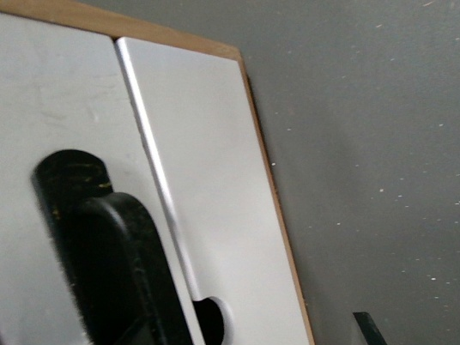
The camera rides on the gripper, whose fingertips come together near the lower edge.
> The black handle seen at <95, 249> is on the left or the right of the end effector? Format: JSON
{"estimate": "left"}
